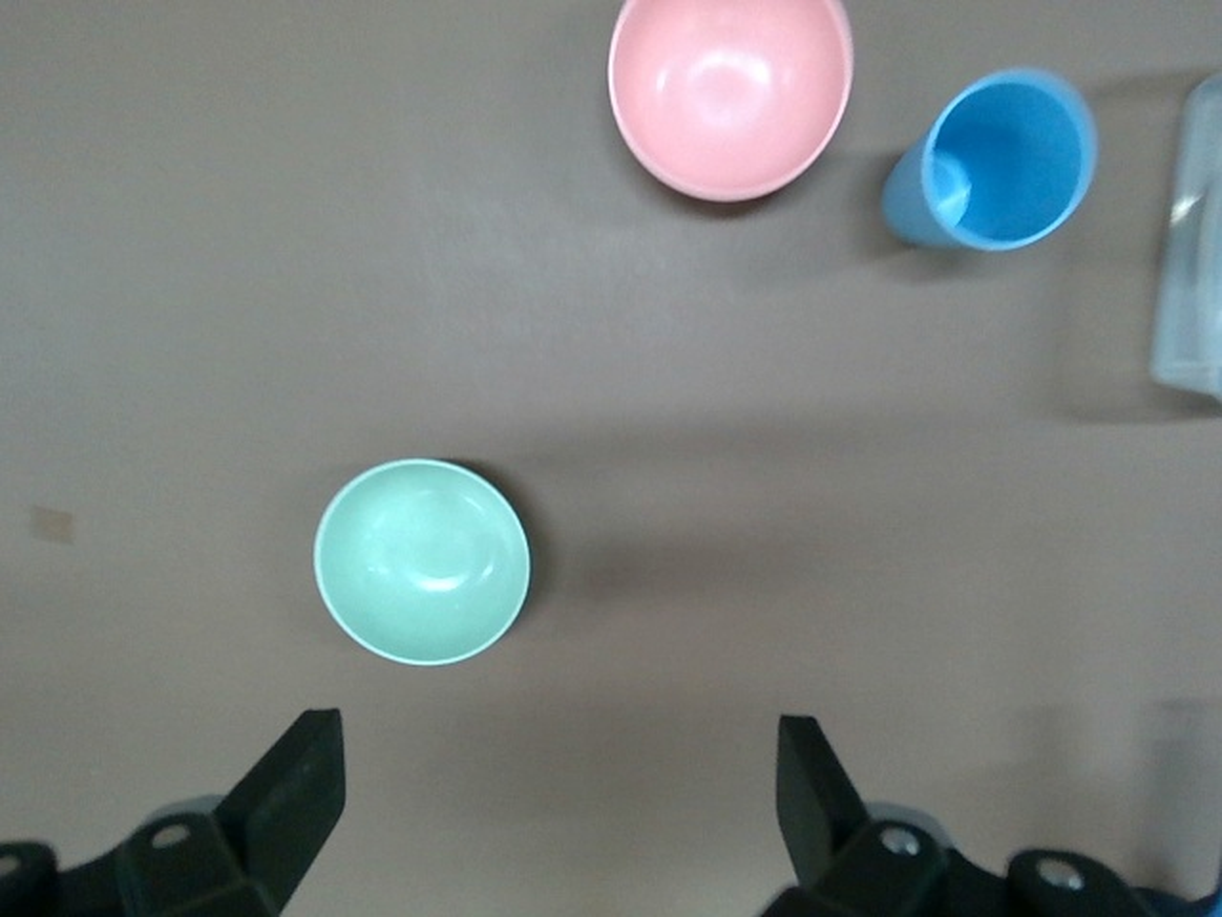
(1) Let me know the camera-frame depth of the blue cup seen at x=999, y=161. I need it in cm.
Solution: 43.4 cm
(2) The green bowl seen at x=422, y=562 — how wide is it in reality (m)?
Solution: 0.140 m
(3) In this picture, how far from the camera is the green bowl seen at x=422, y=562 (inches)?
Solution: 20.4 in
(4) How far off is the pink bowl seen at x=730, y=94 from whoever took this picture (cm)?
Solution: 45.6 cm
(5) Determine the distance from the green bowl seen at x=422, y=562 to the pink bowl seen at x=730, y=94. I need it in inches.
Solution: 14.5 in
